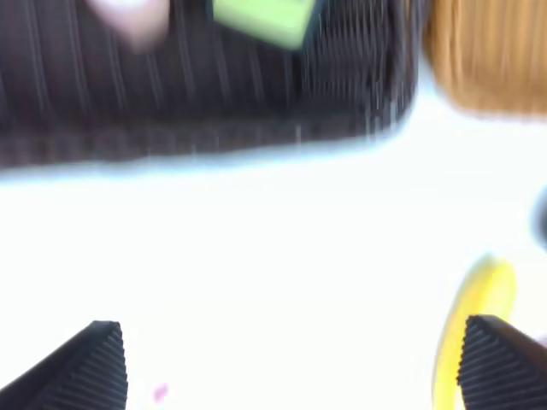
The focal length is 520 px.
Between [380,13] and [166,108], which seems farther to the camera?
[166,108]

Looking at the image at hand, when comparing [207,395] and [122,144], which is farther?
[207,395]

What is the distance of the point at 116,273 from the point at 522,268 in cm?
30.7

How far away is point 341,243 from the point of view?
0.37m

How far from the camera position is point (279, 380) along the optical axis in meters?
0.37

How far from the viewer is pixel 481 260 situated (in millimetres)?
401

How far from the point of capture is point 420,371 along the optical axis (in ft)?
1.31

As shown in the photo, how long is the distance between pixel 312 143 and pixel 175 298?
0.516 ft

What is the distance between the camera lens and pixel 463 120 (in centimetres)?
38.3

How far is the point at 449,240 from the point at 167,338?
21.6cm

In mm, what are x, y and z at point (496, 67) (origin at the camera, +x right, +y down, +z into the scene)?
(157, -94, 369)

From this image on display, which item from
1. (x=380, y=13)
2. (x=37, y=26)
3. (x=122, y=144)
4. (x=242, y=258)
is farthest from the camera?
(x=242, y=258)

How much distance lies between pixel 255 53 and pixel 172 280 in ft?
0.51

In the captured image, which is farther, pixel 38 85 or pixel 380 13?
pixel 38 85

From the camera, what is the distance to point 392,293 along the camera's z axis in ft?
1.26

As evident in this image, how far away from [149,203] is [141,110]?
0.06 metres

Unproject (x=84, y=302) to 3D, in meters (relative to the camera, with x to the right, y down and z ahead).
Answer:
(-0.118, 0.063, 0.329)

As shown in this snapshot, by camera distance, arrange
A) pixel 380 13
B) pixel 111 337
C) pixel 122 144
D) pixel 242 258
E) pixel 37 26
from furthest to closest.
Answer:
pixel 242 258 > pixel 37 26 > pixel 380 13 > pixel 122 144 > pixel 111 337

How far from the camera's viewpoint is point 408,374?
39.8cm

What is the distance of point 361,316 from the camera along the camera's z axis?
381 millimetres

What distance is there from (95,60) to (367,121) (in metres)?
0.17

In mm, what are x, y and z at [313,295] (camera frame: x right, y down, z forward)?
(29, 66, 369)

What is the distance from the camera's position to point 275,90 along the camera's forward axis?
336 millimetres
